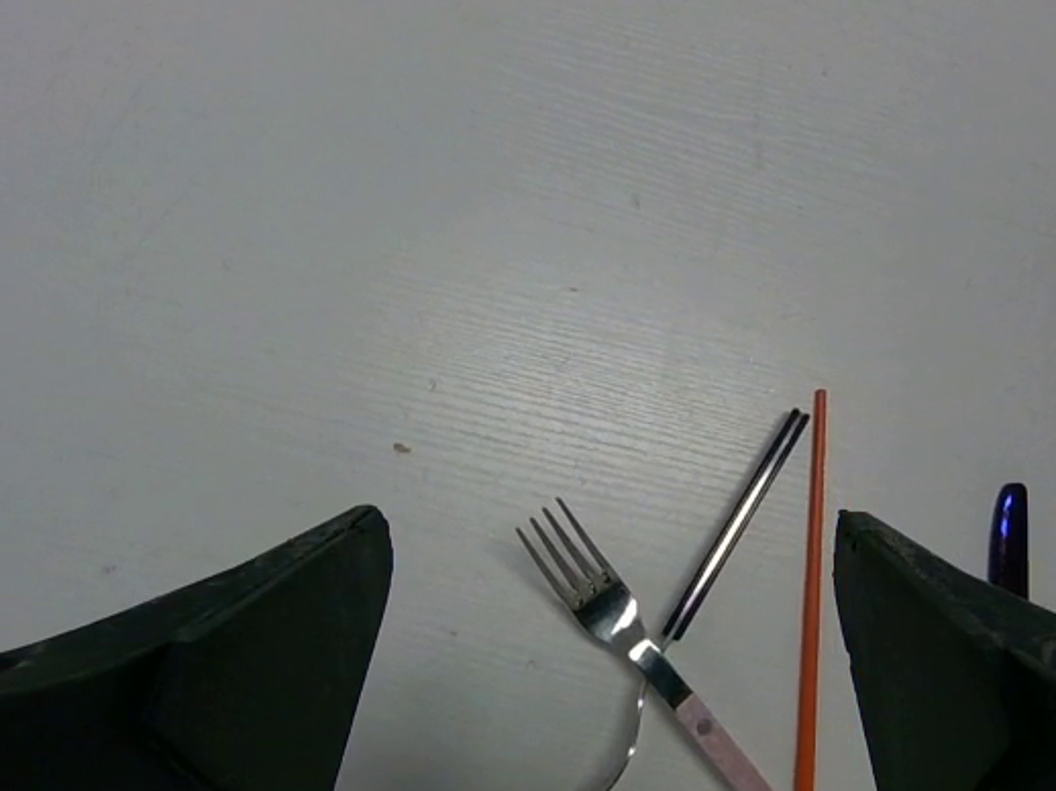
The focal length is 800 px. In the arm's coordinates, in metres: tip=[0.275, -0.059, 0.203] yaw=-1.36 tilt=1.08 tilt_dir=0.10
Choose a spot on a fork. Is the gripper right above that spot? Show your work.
Fork: at (596, 594)
Spot straight below the gripper: (535, 561)
Gap right in the image ~ 0.025 m
Gap up in the image ~ -0.012 m
Image right, in the arm's axes = (cos(yaw), sin(yaw)) = (cos(-1.36), sin(-1.36)) = (0.209, -0.978)
Image up, in the arm's axes = (-sin(yaw), cos(yaw)) = (0.978, 0.209)
Move = gap right * image right + gap up * image up = 0.025 * (0.209, -0.978) + (-0.012) * (0.978, 0.209) = (-0.007, -0.027) m
Target = tip + move = (0.275, -0.059) + (-0.007, -0.027) = (0.268, -0.086) m
Distance to move = sqrt((-0.007)**2 + (-0.027)**2) = 0.028 m
Lined up (within 0.02 m)? 0.028 >= 0.02, so no
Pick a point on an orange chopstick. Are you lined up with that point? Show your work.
Orange chopstick: at (808, 690)
Spot straight below the gripper: (535, 561)
Gap right in the image ~ 0.118 m
Gap up in the image ~ -0.053 m
Image right, in the arm's axes = (cos(yaw), sin(yaw)) = (cos(-1.36), sin(-1.36)) = (0.209, -0.978)
Image up, in the arm's axes = (-sin(yaw), cos(yaw)) = (0.978, 0.209)
Move = gap right * image right + gap up * image up = 0.118 * (0.209, -0.978) + (-0.053) * (0.978, 0.209) = (-0.027, -0.126) m
Target = tip + move = (0.275, -0.059) + (-0.027, -0.126) = (0.248, -0.185) m
Distance to move = sqrt((-0.027)**2 + (-0.126)**2) = 0.129 m
Lined up (within 0.02 m)? 0.129 >= 0.02, so no
